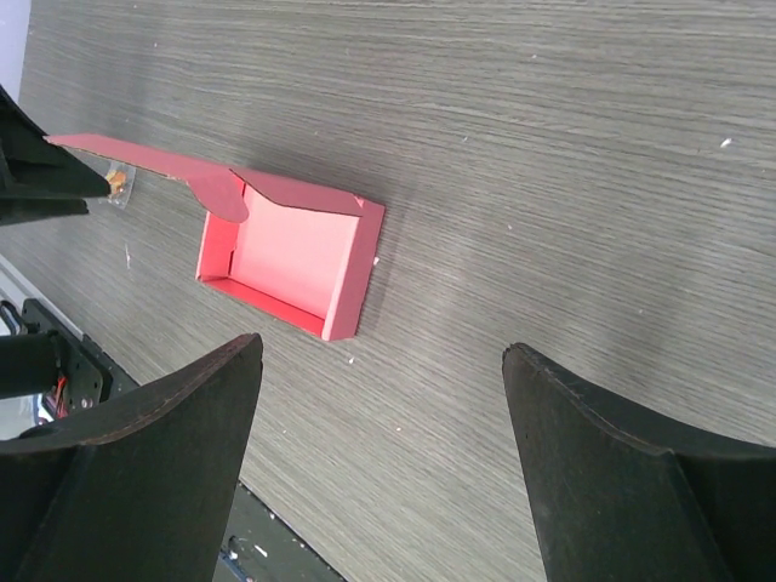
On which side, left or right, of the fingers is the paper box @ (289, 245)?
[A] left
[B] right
[A]
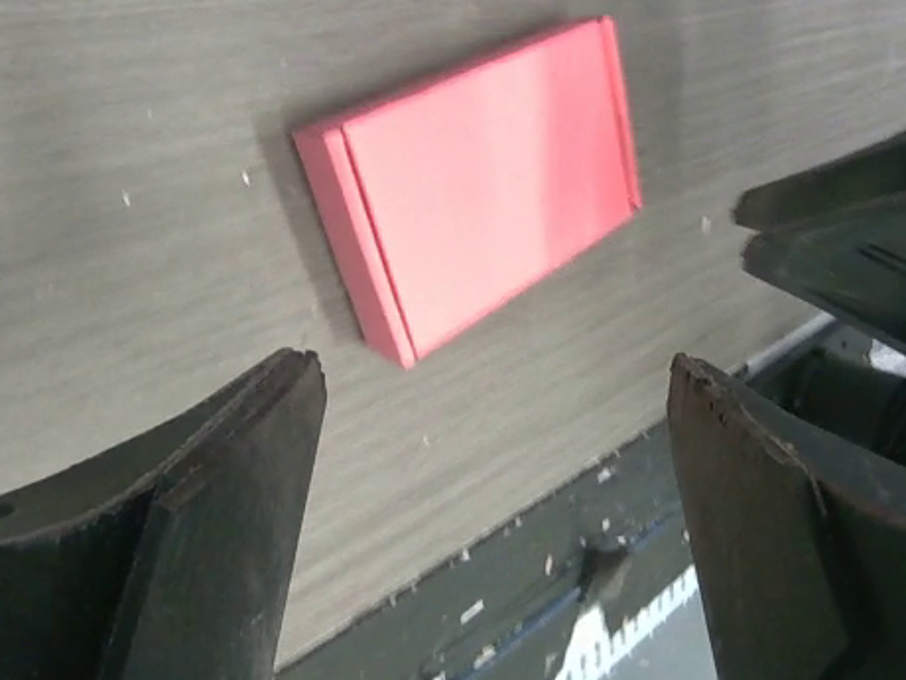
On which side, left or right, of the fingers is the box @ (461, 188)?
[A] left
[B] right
[A]
